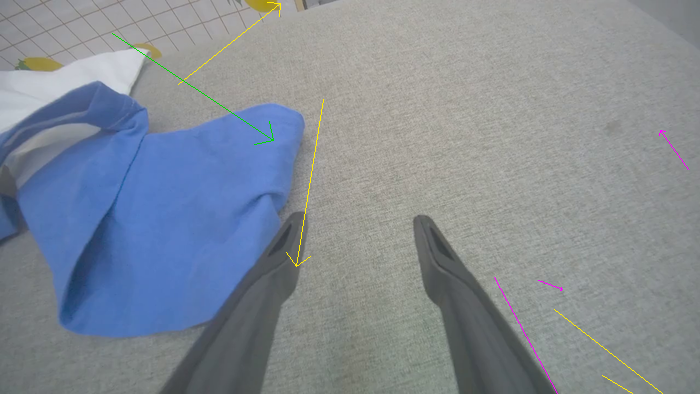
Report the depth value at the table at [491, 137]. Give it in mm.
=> Approximately 178 millimeters.
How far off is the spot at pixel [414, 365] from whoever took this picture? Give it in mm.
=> Maybe 123 millimeters.
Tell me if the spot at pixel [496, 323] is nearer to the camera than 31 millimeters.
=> no
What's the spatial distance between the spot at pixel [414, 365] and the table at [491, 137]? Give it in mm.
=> Straight line: 144 millimeters.
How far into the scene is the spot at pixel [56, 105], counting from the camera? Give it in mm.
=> Estimated at 163 millimeters.
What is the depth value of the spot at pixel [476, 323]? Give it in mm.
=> About 63 millimeters from the camera.
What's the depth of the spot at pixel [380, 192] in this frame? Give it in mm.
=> It's about 165 millimeters away.
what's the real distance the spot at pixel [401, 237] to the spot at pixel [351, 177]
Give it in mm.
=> 49 millimeters or so.
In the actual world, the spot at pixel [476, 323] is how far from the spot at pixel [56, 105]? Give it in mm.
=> About 255 millimeters apart.
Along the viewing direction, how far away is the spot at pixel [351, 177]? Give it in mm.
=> About 172 millimeters from the camera.
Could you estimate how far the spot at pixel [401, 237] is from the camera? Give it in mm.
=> The depth is 152 millimeters.
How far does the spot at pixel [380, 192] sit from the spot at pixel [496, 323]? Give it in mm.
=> Just about 109 millimeters.
